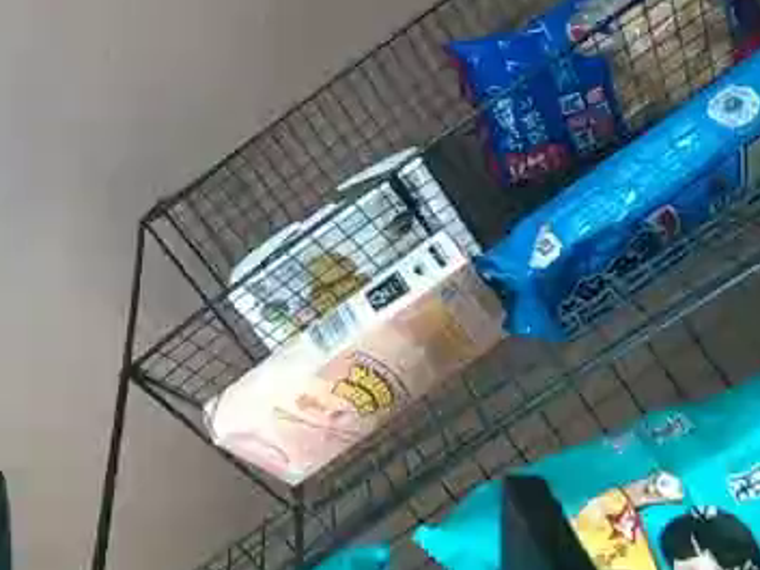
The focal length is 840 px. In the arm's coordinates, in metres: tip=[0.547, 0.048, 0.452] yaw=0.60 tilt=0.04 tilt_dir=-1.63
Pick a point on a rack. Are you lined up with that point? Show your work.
Rack: pixel (326, 95)
Going straight down, the gripper lands at: (313, 174)
Gap right in the image ~ 0.009 m
Gap up in the image ~ 0.056 m
Image right, in the arm's axes = (cos(yaw), sin(yaw)) = (cos(0.60), sin(0.60)) = (0.825, 0.565)
Image up, in the arm's axes = (-sin(yaw), cos(yaw)) = (-0.565, 0.825)
Move = gap right * image right + gap up * image up = 0.009 * (0.825, 0.565) + 0.056 * (-0.565, 0.825) = (-0.024, 0.051) m
New position = tip + move = (0.547, 0.048) + (-0.024, 0.051) = (0.523, 0.099) m
Length of the move = sqrt((-0.024)**2 + 0.051**2) = 0.056 m
Lined up (within 0.02 m)? 0.056 >= 0.02, so no
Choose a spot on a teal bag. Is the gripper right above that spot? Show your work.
Teal bag: pixel (690, 500)
Going straight down, the gripper lands at: (313, 174)
Gap right in the image ~ 0.108 m
Gap up in the image ~ -0.037 m
Image right, in the arm's axes = (cos(yaw), sin(yaw)) = (cos(0.60), sin(0.60)) = (0.825, 0.565)
Image up, in the arm's axes = (-sin(yaw), cos(yaw)) = (-0.565, 0.825)
Move = gap right * image right + gap up * image up = 0.108 * (0.825, 0.565) + (-0.037) * (-0.565, 0.825) = (0.110, 0.030) m
New position = tip + move = (0.547, 0.048) + (0.110, 0.030) = (0.657, 0.078) m
Length of the move = sqrt(0.110**2 + 0.030**2) = 0.114 m
Lined up (within 0.02 m)? 0.114 >= 0.02, so no
